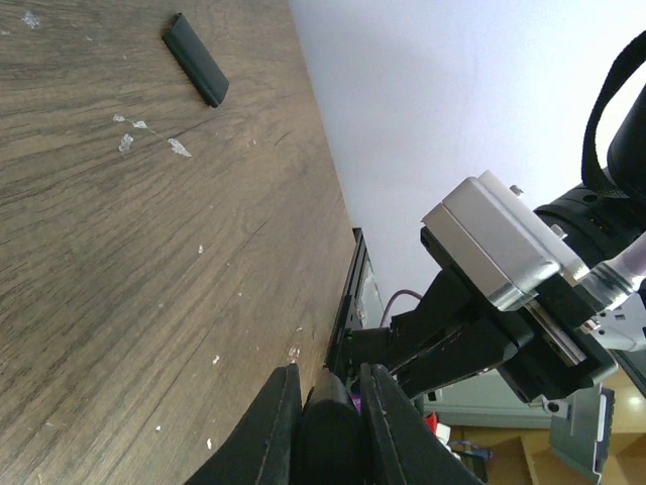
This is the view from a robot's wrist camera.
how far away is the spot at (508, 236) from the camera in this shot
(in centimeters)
It's roughly 12.4 cm from the lens.

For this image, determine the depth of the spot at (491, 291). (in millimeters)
125 mm, roughly.

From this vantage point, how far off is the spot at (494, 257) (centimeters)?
It's 12.5 cm away.

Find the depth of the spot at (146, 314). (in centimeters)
22.0 cm, roughly.

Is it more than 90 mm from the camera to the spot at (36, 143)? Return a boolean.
true

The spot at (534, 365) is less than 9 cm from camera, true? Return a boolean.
false

